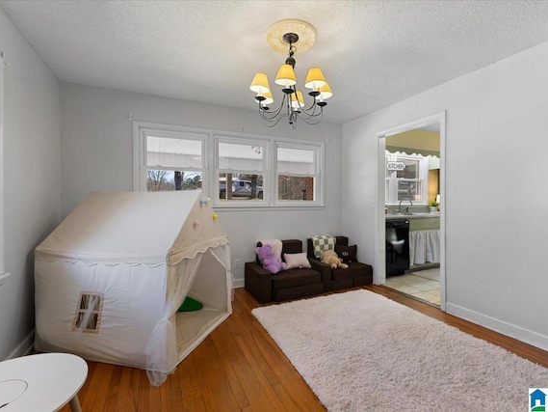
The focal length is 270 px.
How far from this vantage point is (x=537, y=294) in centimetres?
234

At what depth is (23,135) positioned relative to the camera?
2.37 m

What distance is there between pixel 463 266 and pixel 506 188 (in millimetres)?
958

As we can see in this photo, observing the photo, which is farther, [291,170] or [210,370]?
[291,170]

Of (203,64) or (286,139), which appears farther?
(286,139)

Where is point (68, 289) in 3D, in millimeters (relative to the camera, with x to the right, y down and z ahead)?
(-1646, 675, 2202)

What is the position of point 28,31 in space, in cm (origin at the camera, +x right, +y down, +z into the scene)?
(-204, -145, 229)

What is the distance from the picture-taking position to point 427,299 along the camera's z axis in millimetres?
3501

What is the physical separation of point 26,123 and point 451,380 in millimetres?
4037

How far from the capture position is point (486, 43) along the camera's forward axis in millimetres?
2329

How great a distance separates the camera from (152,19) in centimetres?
211

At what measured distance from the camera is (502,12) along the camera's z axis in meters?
1.93

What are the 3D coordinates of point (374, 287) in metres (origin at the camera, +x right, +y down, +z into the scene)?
(1.55, 1.25, 4.07)

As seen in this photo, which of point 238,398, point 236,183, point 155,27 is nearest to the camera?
point 238,398

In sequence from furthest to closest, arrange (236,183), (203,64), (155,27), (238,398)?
(236,183), (203,64), (155,27), (238,398)

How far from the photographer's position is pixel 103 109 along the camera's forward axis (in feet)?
11.3

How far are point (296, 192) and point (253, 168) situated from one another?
86cm

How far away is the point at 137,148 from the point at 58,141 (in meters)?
0.81

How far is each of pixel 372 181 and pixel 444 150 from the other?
3.91 feet

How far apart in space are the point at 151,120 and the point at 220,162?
1051mm

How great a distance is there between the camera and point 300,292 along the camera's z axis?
3625 mm

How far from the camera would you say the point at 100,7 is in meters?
2.00

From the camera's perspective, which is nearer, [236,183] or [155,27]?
[155,27]
